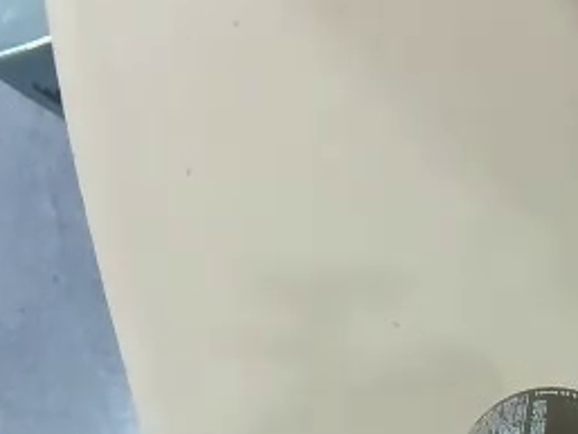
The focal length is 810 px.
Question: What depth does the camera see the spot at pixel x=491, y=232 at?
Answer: 44.0 centimeters.

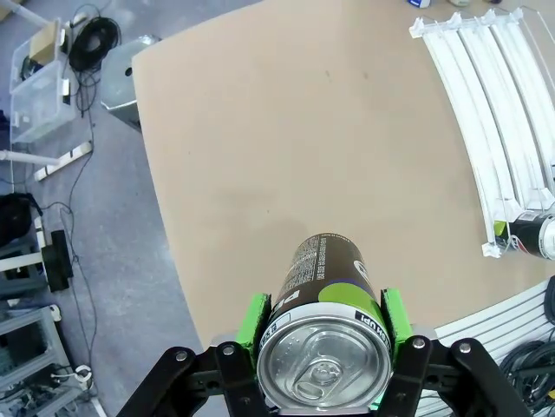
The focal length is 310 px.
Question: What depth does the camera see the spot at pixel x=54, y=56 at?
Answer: 133.3 centimeters.

